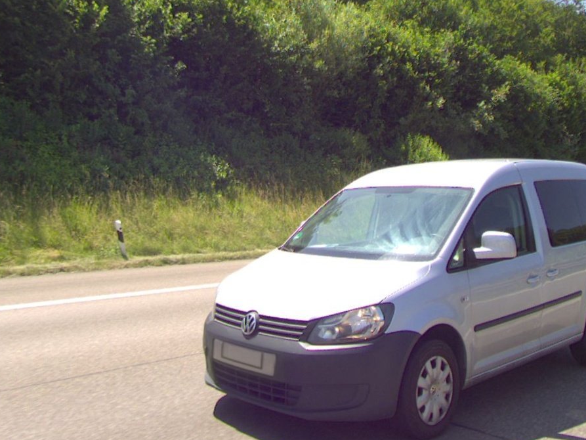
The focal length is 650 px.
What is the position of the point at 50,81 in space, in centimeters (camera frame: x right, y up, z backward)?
(-830, 455, -2154)

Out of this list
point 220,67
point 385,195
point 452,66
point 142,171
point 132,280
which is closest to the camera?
point 385,195

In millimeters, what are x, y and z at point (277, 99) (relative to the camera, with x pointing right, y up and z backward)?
(-693, 5090, -28417)

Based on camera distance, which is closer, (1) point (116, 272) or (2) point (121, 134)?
(1) point (116, 272)

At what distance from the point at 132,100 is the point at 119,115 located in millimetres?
1398

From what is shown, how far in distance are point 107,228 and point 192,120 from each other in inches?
279

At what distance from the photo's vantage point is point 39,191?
1734 centimetres

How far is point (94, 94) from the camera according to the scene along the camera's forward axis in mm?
22192

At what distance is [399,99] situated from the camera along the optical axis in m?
33.9

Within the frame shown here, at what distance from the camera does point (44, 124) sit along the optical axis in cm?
2014

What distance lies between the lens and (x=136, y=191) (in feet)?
64.1

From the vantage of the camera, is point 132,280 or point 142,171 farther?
point 142,171

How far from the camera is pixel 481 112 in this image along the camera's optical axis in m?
36.3

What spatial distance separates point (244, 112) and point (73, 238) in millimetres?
12541

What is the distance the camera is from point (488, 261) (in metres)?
4.68

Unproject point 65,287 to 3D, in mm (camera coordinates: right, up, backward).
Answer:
(-3706, -1053, -10407)

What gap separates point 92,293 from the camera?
32.5ft

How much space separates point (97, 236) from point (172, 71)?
8807 mm

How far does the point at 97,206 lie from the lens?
697 inches

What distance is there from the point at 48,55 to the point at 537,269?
62.3 feet

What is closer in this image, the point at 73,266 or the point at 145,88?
the point at 73,266

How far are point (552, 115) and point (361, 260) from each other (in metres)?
44.4

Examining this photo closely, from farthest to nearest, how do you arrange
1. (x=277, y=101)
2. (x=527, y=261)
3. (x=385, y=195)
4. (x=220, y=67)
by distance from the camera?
(x=277, y=101)
(x=220, y=67)
(x=385, y=195)
(x=527, y=261)
